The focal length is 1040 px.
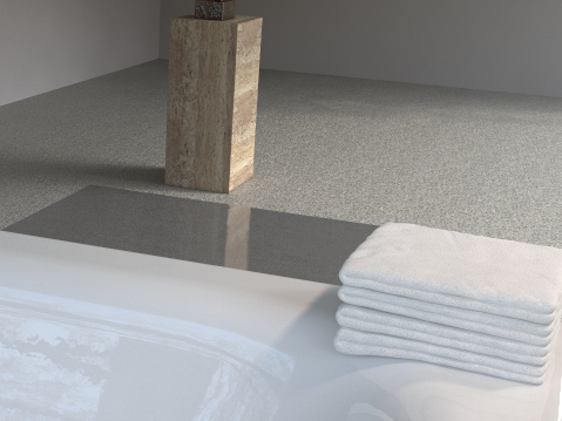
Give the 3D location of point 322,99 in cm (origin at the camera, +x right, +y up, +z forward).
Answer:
(26, 71, 669)

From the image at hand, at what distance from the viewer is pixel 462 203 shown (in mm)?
4432

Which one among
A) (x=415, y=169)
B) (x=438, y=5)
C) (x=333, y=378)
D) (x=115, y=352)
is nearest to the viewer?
(x=333, y=378)

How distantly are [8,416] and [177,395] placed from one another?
1.06ft

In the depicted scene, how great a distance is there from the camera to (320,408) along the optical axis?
5.32 ft

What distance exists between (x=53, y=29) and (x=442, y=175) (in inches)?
109

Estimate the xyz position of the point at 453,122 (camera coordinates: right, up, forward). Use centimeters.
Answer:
(100, 51, 618)

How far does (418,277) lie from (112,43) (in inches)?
234

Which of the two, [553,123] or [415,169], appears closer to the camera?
[415,169]

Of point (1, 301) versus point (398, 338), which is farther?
point (1, 301)

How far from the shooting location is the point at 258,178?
15.1 feet

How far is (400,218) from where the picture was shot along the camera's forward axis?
4.15 m

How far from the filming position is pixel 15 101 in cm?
602

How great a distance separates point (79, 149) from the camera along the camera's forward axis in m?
4.94

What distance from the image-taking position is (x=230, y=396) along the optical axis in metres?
1.72

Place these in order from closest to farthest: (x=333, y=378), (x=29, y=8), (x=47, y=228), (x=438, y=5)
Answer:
(x=333, y=378), (x=47, y=228), (x=29, y=8), (x=438, y=5)

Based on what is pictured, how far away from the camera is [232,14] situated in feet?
14.2

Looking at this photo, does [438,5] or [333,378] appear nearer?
[333,378]

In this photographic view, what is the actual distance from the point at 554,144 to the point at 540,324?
4399 millimetres

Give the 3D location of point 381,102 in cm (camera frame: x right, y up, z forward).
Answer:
(63, 68, 669)

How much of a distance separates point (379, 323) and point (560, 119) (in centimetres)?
521

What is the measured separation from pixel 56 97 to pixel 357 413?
4968 mm

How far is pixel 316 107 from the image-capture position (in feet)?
21.0
